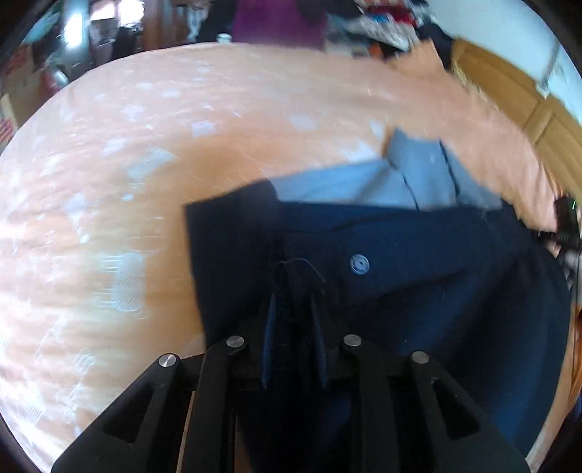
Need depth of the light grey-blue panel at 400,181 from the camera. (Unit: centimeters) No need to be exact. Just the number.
18

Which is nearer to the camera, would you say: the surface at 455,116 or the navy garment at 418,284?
navy garment at 418,284

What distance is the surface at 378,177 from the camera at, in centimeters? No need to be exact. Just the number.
18

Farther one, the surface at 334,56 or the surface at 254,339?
surface at 334,56

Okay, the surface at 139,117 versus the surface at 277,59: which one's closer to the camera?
surface at 139,117

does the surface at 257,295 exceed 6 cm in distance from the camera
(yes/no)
yes

